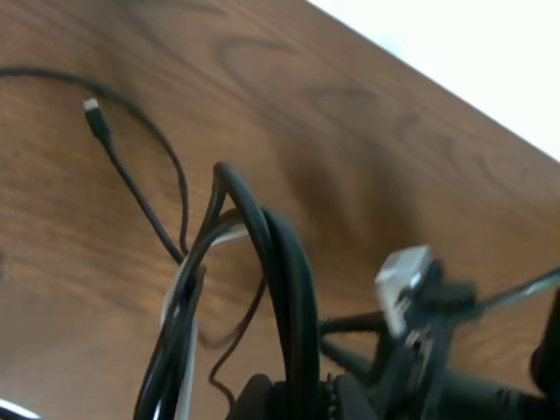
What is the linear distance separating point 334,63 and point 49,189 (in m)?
0.33

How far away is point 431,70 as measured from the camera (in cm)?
62.8

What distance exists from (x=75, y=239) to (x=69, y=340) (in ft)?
0.24

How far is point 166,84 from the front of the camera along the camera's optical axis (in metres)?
0.43

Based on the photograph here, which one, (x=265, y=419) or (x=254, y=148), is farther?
(x=254, y=148)

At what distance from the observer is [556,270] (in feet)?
2.33

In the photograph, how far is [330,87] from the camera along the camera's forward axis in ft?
1.77

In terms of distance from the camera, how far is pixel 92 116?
1.284ft

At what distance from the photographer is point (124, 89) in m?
0.41

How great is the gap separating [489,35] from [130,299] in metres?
0.47

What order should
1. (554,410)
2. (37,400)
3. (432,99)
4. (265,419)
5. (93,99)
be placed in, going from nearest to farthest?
(265,419) → (554,410) → (37,400) → (93,99) → (432,99)

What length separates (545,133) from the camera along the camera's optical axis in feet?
2.43

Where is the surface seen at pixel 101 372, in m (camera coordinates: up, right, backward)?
(-0.120, -0.132, -0.368)

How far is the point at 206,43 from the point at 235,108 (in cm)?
6.3

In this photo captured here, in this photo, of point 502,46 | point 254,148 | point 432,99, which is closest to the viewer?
point 254,148

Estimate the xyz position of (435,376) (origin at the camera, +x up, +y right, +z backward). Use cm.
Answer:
(-9.5, 8.9, -27.5)

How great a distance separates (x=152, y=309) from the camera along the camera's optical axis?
397 mm

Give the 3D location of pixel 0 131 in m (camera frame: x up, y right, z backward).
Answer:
(0.054, -0.194, -0.356)

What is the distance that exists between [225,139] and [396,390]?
27.7cm

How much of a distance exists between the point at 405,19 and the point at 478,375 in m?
0.45

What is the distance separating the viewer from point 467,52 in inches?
22.98

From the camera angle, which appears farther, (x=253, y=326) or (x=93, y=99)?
(x=253, y=326)

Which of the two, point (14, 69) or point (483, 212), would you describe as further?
point (483, 212)
